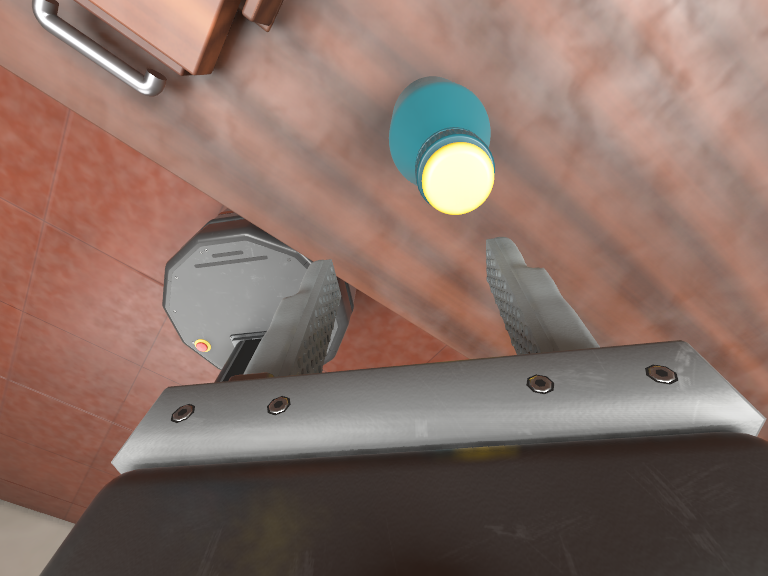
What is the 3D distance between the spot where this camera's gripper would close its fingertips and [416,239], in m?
0.17

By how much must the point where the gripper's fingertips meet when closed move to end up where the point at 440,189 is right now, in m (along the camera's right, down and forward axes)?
(0.009, -0.027, -0.030)

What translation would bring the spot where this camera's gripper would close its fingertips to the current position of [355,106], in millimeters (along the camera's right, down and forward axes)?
(-33, -126, 110)

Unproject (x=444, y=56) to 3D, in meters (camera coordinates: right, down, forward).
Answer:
(0.042, -0.160, 0.255)

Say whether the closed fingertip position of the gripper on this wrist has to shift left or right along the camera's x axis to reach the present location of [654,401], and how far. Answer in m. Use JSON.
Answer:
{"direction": "right", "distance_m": 0.033}

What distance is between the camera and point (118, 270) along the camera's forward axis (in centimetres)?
127.1

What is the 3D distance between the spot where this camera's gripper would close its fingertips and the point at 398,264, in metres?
0.18

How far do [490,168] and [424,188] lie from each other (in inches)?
0.94

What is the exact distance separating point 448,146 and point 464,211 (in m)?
0.02

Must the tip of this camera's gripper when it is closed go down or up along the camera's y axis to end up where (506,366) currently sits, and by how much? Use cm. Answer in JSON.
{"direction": "down", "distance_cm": 2.4}

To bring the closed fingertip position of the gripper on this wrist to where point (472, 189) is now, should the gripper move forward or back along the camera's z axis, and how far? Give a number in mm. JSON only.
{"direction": "back", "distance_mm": 30}

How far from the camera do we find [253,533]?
0.05m

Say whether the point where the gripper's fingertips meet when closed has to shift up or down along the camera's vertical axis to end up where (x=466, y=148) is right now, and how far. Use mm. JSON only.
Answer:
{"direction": "up", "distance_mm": 39}

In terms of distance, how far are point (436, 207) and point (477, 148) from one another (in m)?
0.03

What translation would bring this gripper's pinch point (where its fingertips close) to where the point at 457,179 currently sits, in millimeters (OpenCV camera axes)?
(15, -30, -32)

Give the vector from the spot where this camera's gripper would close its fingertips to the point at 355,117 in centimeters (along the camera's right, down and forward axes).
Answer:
(-3.3, -12.0, 11.4)

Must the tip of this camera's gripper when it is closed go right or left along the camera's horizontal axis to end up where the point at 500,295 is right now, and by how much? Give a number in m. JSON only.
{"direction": "right", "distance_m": 0.031}

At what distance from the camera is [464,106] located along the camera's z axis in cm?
17.3

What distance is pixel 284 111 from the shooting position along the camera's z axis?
278mm

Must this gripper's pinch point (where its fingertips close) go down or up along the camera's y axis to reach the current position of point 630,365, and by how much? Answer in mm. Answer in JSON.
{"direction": "down", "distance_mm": 23}
